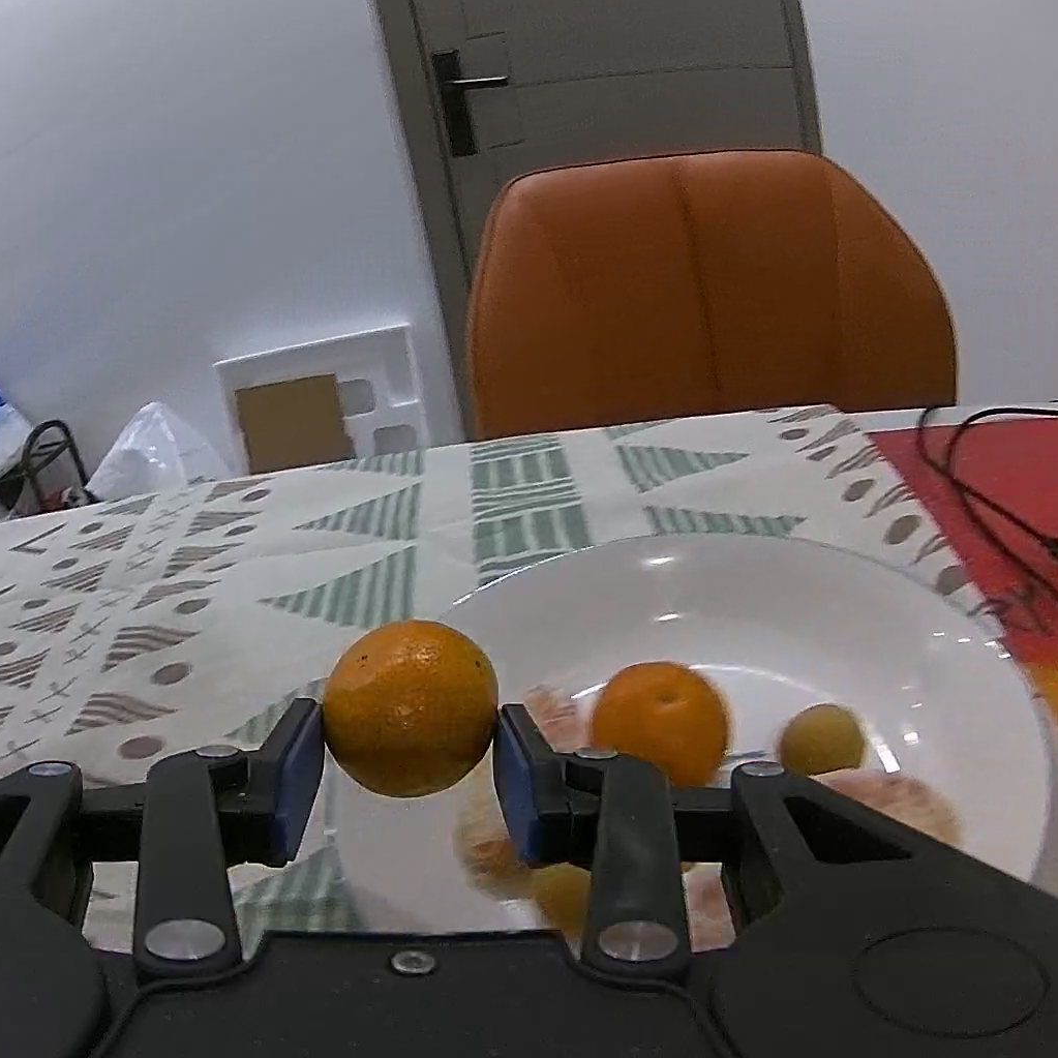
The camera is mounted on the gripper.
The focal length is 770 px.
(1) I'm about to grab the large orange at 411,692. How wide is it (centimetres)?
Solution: 2.9 cm
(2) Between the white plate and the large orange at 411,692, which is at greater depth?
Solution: the white plate
